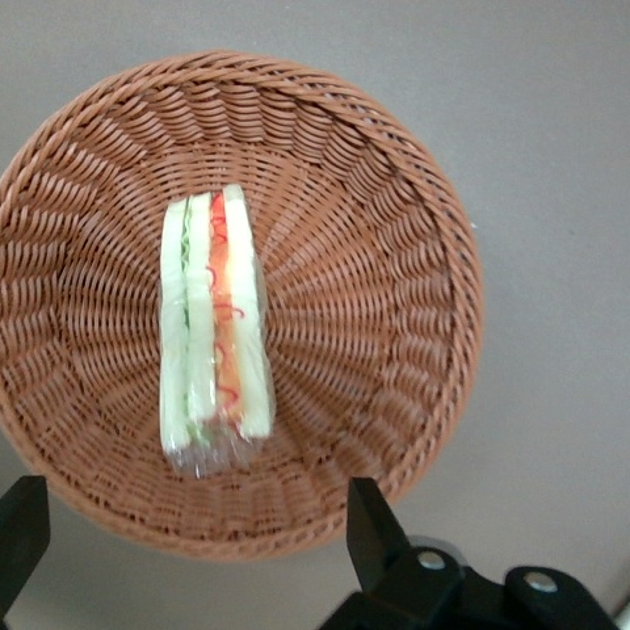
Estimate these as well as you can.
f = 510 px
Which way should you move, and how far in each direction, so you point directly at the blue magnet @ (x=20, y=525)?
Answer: Blue magnet not found
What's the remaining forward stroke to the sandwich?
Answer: 91 mm
